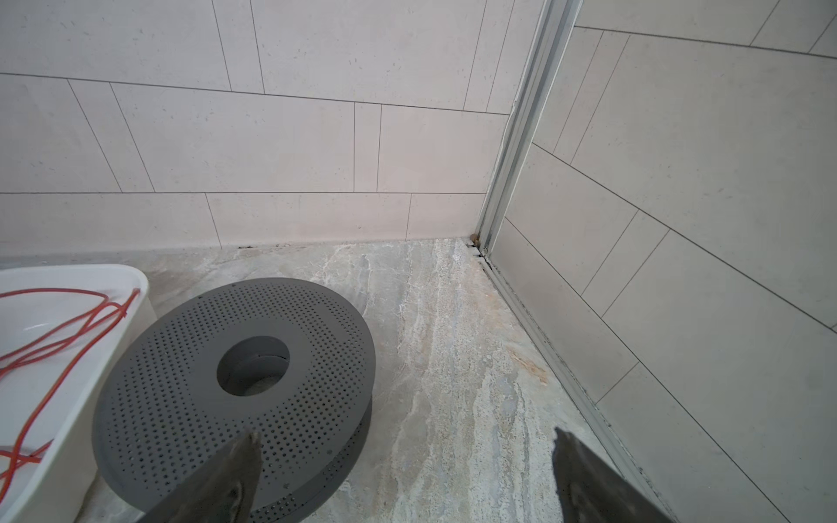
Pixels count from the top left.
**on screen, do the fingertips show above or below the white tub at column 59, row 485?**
above

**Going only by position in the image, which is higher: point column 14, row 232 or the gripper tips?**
point column 14, row 232

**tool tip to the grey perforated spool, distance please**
roughly 203 mm

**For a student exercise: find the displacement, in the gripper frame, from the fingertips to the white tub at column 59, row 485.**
215 mm to the left; 102 mm down; 51 mm forward

